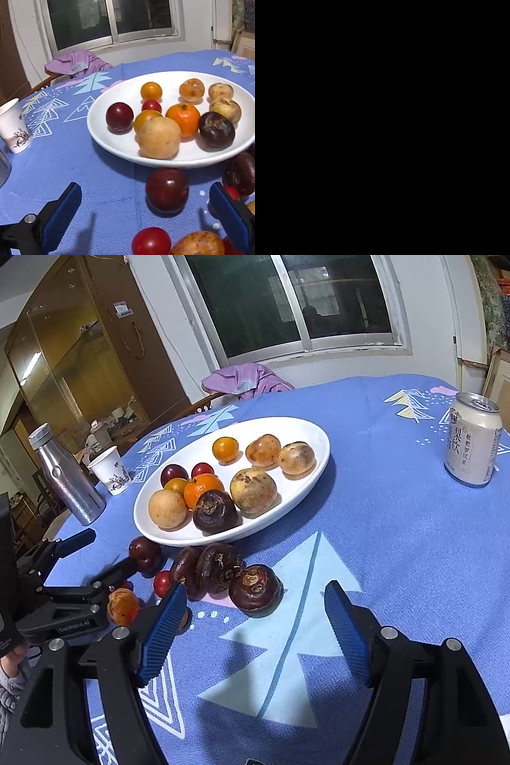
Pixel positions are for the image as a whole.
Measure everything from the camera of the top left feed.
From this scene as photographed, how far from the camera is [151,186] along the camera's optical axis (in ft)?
0.43

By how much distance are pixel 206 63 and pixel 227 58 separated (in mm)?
91

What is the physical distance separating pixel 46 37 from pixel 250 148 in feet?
4.98

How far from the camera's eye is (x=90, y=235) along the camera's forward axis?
0.13 metres

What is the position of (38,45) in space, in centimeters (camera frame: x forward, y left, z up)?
(108.2, 72.9, 66.4)

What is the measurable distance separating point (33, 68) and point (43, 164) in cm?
128.9

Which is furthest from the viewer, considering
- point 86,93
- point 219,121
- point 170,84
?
point 86,93

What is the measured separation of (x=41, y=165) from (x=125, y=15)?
54.94 inches

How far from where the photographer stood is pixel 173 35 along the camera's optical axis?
130.5cm

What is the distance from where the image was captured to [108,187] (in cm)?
17.2

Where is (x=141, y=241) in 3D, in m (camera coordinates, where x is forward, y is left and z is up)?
(0.097, -0.008, -0.081)

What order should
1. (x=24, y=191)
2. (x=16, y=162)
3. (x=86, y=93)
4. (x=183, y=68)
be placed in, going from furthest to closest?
(x=183, y=68)
(x=86, y=93)
(x=16, y=162)
(x=24, y=191)

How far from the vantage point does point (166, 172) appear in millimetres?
132

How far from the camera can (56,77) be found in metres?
1.01

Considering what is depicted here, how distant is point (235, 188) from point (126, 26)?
146.0 centimetres

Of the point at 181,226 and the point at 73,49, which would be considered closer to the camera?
the point at 181,226

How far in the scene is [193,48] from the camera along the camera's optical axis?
50.67 inches

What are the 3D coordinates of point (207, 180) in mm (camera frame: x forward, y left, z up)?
(153, -84, -56)

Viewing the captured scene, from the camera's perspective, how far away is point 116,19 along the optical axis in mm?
1187

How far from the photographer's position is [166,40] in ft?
4.12

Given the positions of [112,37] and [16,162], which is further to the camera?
[112,37]

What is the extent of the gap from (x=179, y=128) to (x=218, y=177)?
0.225 feet

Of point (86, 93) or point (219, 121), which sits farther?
point (86, 93)
